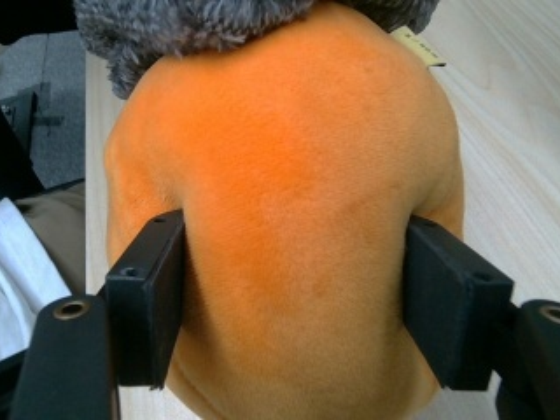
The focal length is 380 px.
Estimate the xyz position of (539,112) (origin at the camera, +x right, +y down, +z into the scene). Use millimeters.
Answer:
(138, -52, 212)

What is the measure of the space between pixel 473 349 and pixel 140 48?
4.05 inches

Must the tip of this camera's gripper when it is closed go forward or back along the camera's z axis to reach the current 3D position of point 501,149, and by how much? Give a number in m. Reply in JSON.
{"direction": "forward", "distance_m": 0.090}

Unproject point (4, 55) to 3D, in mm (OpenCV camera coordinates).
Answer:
(-1126, -634, 1463)

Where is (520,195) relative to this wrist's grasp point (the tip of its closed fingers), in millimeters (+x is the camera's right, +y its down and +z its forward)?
(113, -13, 75)

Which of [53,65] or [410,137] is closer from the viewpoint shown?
[410,137]

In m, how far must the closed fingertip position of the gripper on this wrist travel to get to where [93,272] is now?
0.121

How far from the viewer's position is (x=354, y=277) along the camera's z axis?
0.077 m

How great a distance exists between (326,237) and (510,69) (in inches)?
8.55

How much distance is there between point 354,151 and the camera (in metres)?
0.076

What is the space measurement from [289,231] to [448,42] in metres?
0.229

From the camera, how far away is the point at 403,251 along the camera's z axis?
84 millimetres

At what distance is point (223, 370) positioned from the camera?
3.18 inches

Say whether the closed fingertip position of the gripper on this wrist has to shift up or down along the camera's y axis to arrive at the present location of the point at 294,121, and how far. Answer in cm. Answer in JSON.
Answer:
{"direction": "up", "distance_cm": 2.4}

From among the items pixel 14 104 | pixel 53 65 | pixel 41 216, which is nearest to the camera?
pixel 41 216

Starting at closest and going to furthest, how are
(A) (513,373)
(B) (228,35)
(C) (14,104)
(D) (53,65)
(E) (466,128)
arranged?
(A) (513,373) < (B) (228,35) < (E) (466,128) < (C) (14,104) < (D) (53,65)

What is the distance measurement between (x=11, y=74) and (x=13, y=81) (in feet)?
0.157

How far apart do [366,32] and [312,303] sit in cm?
6.0

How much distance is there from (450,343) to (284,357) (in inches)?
1.22

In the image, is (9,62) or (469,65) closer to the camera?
(469,65)

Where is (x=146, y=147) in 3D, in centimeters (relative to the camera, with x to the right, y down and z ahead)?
(-3.2, -1.5, 9.0)

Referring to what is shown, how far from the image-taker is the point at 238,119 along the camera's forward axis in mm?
79

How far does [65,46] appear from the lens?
1.445m

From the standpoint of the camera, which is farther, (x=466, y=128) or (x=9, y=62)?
(x=9, y=62)

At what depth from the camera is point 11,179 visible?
0.441 metres

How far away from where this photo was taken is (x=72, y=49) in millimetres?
1427

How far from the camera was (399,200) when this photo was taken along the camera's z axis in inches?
3.14
